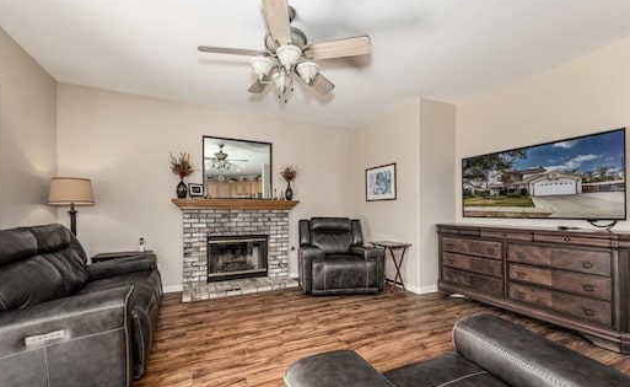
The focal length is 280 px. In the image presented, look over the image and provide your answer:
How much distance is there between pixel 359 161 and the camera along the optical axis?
197 inches

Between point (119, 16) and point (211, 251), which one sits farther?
point (211, 251)

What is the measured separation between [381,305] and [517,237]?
1.55 m

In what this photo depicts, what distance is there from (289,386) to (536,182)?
11.3 feet

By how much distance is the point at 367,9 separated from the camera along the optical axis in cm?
214

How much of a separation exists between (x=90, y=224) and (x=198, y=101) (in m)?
2.09

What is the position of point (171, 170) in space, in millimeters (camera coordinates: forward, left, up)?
(3725, 2002, 309)

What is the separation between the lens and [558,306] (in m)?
2.61

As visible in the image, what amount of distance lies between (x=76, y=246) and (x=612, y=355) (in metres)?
4.59

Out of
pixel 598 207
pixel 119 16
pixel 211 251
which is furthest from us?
pixel 211 251

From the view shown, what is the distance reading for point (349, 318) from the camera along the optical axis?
9.14 ft

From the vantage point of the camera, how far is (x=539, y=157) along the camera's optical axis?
3.18 m

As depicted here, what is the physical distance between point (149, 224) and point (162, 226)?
0.55 feet

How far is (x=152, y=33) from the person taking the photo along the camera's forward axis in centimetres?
234

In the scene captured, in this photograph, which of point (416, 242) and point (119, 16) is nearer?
point (119, 16)

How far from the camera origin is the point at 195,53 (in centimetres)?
266

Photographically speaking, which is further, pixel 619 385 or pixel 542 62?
pixel 542 62

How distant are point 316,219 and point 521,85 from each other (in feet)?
9.74

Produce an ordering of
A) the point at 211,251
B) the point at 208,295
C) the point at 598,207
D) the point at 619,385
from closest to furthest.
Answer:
the point at 619,385, the point at 598,207, the point at 208,295, the point at 211,251

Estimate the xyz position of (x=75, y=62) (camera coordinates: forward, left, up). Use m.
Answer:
(2.75, 2.46, 1.33)

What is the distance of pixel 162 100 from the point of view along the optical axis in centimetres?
373

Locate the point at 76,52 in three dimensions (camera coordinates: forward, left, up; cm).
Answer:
(258, 229, 134)

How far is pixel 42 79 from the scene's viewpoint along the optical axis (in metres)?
2.81
